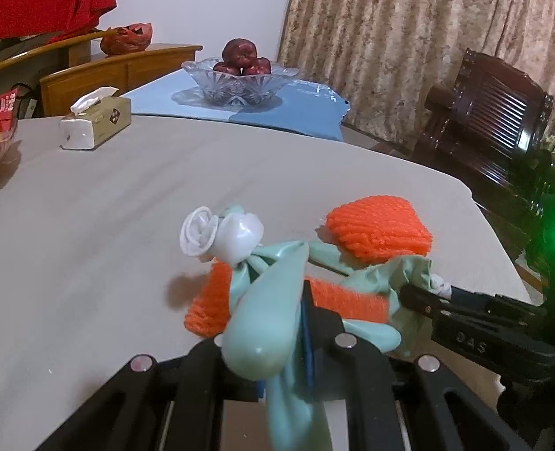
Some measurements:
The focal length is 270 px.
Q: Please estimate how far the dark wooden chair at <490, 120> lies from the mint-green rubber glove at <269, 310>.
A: 193.6 cm
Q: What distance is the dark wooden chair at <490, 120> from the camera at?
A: 125.2 cm
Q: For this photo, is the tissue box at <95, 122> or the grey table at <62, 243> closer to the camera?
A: the grey table
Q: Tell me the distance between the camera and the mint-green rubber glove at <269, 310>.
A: 8.1 cm
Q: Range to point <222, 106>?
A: 54.1 cm
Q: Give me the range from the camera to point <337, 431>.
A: 13.3 cm
